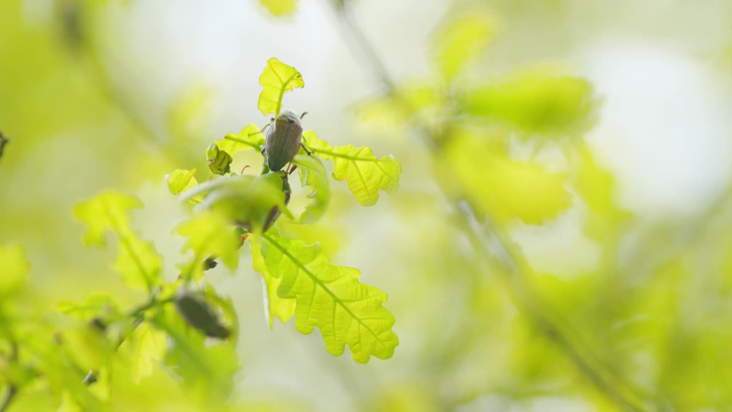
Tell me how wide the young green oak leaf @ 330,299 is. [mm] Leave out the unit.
32
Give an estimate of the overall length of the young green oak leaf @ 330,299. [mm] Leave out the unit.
67
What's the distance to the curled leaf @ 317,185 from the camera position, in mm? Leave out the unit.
237
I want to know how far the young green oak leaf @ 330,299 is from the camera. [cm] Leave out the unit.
25.9
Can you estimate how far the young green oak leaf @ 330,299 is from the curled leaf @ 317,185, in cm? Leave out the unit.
4.8
